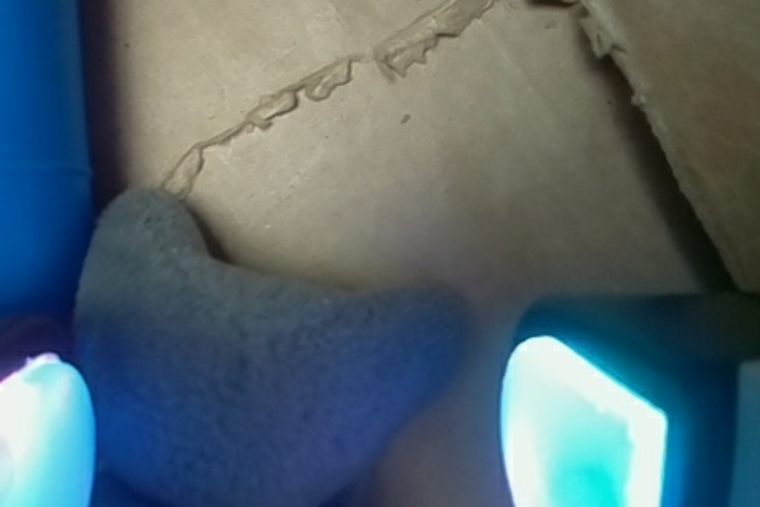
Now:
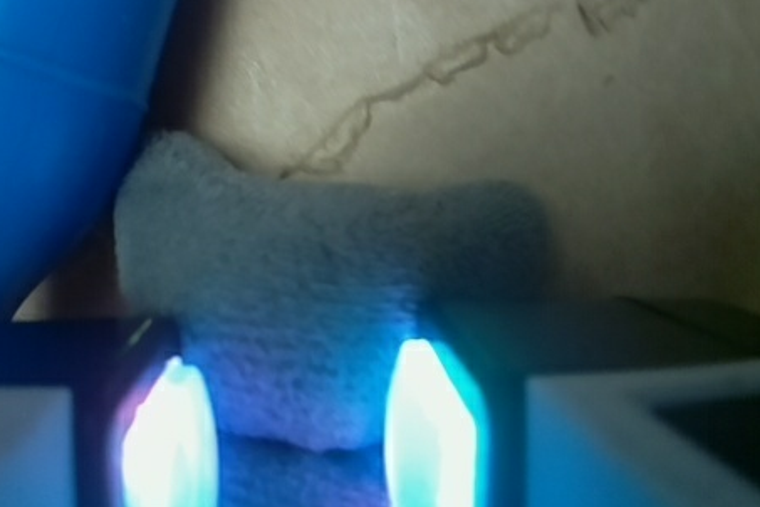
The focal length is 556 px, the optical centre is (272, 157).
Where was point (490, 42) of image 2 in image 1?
[300, 91]
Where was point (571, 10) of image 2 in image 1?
[369, 60]
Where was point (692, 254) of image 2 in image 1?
[490, 269]
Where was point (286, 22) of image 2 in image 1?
[132, 80]
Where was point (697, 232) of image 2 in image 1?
[492, 249]
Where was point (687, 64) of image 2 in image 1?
[472, 102]
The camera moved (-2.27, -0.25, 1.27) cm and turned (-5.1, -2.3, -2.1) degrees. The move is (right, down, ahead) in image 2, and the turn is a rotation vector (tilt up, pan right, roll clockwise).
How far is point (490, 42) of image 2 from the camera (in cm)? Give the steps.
Same point in image 1: (300, 91)
Lens distortion: small
Without the rotation = (300, 91) rotated by (5.1, 2.3, 2.1) degrees = (326, 41)
Disparity in x = 326 - 490 = -164 px
Pixels from centre = 326 - 272 = 54 px
Depth = (focal length * move right - pixels from centre * move ahead) / disparity = (556 * (-2.27) - 54 * 1.27) / (-164) = (-1262.12 - 68.58) / (-164) = -1330.7 / (-164) = 8.1 cm
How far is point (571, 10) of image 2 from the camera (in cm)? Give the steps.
Same point in image 1: (369, 60)
Lens distortion: too large to triangulate
Depth ≈ 7.9 cm
